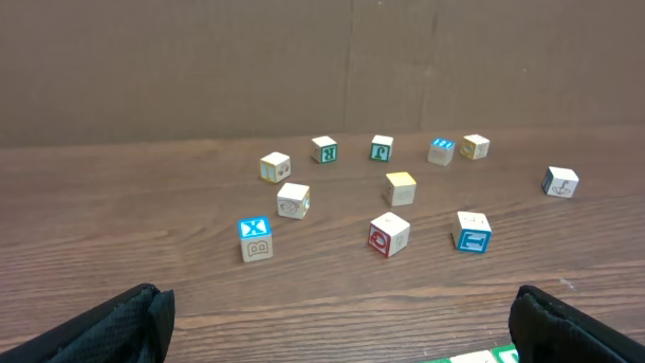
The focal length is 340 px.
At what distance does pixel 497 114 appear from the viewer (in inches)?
26.22

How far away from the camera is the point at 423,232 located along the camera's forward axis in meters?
0.385

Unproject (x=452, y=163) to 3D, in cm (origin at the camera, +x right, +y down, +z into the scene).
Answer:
(20.4, -2.8, 53.5)

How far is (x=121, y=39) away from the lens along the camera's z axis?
0.521 meters

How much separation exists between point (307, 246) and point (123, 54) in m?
0.427

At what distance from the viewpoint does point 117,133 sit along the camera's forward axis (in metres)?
0.591

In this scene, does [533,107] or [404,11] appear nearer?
[404,11]

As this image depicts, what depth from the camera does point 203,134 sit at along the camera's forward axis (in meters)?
0.611

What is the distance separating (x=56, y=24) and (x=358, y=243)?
53.3 centimetres

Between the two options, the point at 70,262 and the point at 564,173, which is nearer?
the point at 70,262

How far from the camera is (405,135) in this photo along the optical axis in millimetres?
634

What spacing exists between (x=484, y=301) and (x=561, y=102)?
0.563m

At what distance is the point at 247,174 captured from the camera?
50.1 centimetres

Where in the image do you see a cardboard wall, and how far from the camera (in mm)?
(328, 55), 569 mm

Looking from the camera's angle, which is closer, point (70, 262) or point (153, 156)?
point (70, 262)

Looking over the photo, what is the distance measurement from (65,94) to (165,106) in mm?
150

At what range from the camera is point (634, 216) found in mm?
416

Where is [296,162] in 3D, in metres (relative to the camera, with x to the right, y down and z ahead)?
(-0.040, -0.029, 0.533)
